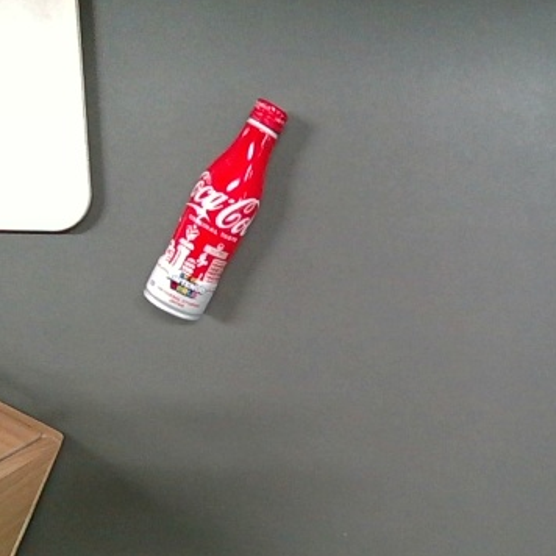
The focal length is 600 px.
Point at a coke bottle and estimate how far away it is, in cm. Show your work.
Position in the image: (224, 202)
Endpoints: (169, 311), (272, 104)
Size in the image = √((272 − 169)² + (311 − 104)²) = 231 px
Physical size ≈ 18.5 cm
Depth = focal length × physical size / size in the image = 600 × 18.5 / 231 = 48.1 cm
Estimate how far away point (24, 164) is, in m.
0.523
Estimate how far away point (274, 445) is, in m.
0.570
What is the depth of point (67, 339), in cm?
55.9
